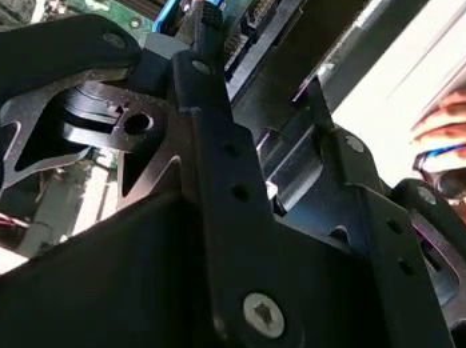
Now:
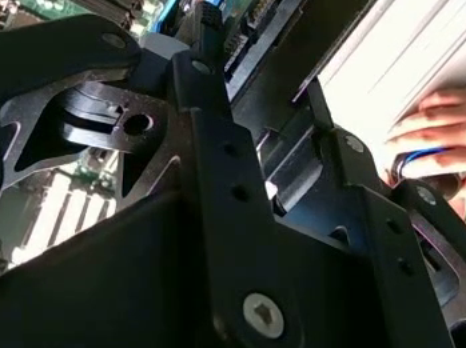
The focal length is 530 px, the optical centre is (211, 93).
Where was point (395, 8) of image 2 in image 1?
[421, 12]
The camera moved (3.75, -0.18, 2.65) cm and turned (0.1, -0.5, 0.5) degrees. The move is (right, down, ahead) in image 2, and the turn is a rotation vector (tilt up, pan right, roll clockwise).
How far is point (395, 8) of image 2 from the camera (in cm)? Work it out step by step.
Match in image 1: (421, 12)
Lens distortion: small
With the camera's turn undone = (421, 12) rotated by (-0.1, 0.5, -0.5) degrees = (426, 11)
Disparity in x = 426 − 395 = 31 px
Pixels from centre = 426 − 211 = 215 px
Depth = (focal length × move right − pixels from centre × move ahead) / disparity = (530 × 3.75 − 215 × 2.65) / 31 = (1987.5 − 569.75) / 31 = 1417.75 / 31 = 45.7 cm
